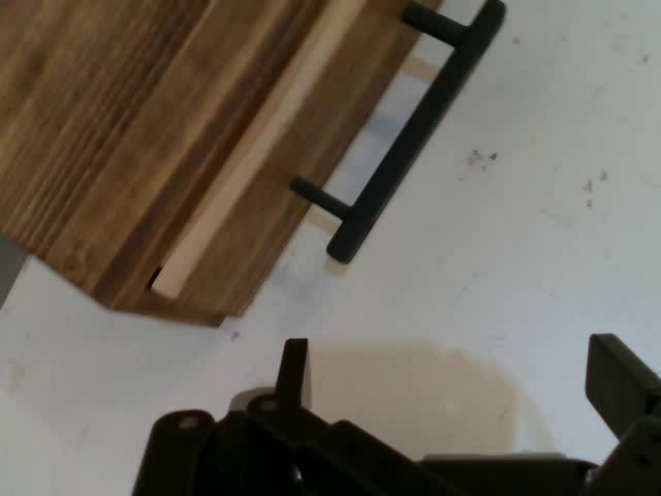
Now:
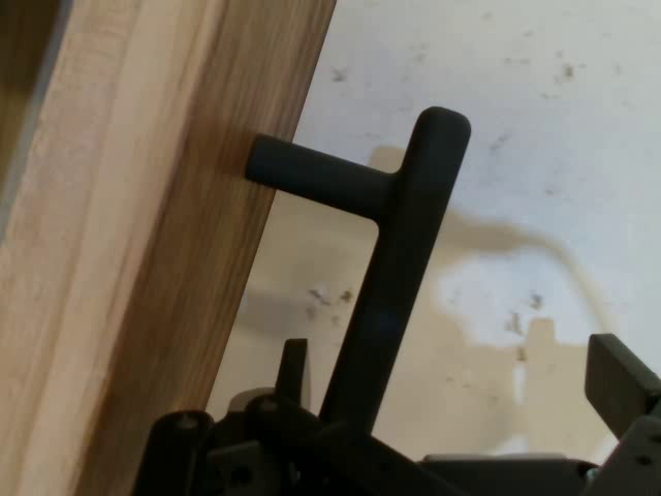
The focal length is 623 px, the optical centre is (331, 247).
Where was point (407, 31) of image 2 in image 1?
[559, 23]
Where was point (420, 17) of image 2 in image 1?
[568, 17]
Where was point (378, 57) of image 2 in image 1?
[540, 34]
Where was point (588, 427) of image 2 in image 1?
[620, 248]
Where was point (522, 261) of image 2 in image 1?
[600, 153]
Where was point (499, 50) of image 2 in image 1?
[609, 40]
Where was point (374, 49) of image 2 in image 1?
[538, 29]
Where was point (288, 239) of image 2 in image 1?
[467, 121]
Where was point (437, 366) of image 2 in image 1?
[537, 202]
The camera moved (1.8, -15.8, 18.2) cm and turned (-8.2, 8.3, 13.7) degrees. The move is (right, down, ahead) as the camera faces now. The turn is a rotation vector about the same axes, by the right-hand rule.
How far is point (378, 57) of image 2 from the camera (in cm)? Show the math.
In image 1: (540, 34)
Lens distortion: small
Corrected for the turn = (540, 34) rotated by (8.2, -8.3, -13.7) degrees = (386, -97)
Parallax in y = -97 − 57 = -154 px
Pixels from centre = -97 − 247 = -344 px
Depth = (focal length × move down − pixels from centre × move ahead) ÷ parallax = (623 × (-15.8) − (-344) × 18.2) ÷ (-154) = (-9843.4 − (-6260.8)) ÷ (-154) = -3582.6 ÷ (-154) = 23.3 cm
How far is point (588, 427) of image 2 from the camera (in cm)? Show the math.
In image 1: (620, 248)
Lens distortion: small
Corrected for the turn = (620, 248) rotated by (8.2, -8.3, -13.7) degrees = (503, 105)
Parallax in y = 105 − 427 = -322 px
Pixels from centre = 105 − 247 = -142 px
Depth = (focal length × move down − pixels from centre × move ahead) ÷ parallax = (623 × (-15.8) − (-142) × 18.2) ÷ (-322) = (-9843.4 − (-2584.4)) ÷ (-322) = -7259 ÷ (-322) = 22.5 cm
